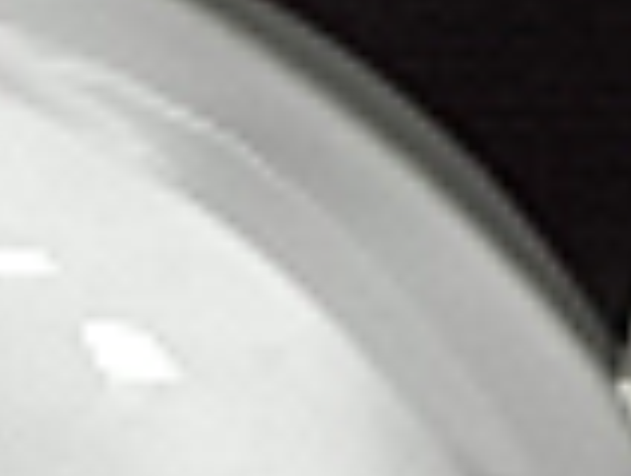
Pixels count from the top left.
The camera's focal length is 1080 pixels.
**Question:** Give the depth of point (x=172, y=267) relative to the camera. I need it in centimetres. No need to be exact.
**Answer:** 17

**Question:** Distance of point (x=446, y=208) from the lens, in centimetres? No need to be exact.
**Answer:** 13

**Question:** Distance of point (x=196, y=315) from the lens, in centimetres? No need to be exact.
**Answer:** 17

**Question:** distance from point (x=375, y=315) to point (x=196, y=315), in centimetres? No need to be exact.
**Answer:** 5

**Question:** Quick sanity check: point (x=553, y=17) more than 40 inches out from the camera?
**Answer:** no

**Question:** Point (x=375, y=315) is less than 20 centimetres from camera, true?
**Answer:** yes

